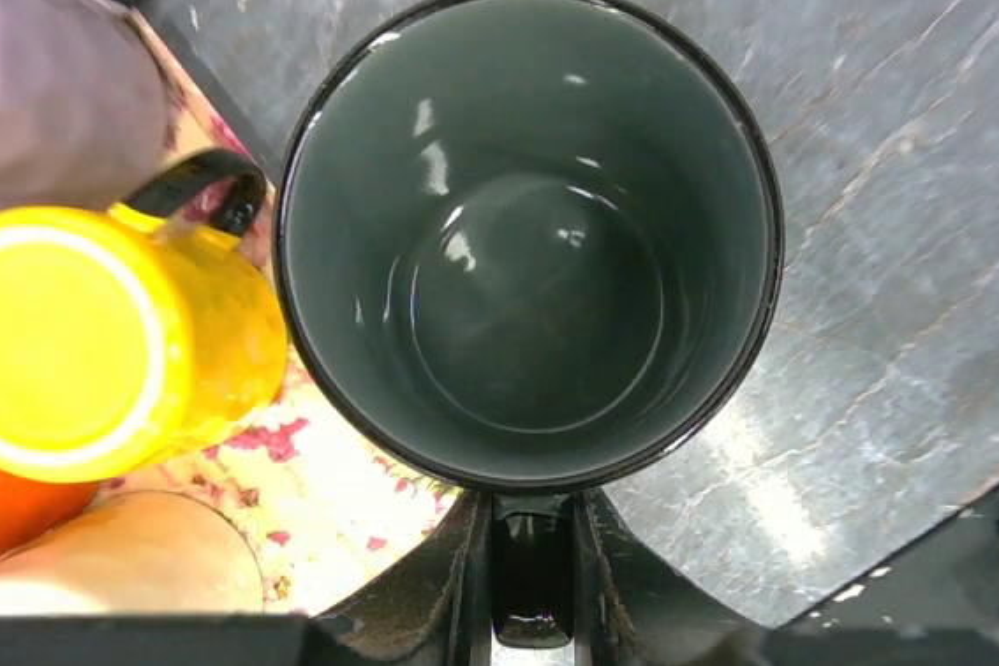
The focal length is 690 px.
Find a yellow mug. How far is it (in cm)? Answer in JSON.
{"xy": [129, 337], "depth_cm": 19.9}
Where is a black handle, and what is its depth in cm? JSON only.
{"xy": [168, 194], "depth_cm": 21.4}
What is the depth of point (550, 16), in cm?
11.9
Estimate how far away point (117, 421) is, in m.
0.201
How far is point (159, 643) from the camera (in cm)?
3.4
